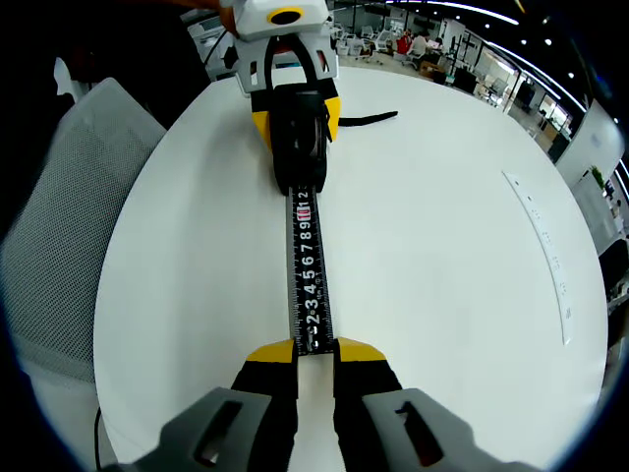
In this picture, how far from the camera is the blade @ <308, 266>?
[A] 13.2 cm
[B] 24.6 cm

A

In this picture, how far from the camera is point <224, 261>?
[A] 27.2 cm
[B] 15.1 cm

B

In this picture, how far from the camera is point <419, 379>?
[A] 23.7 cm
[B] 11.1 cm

B

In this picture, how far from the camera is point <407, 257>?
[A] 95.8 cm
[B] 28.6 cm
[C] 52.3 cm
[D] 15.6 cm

D

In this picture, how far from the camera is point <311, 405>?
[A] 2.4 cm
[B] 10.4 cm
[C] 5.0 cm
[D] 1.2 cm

B

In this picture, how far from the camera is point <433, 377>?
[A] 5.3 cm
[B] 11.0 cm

B

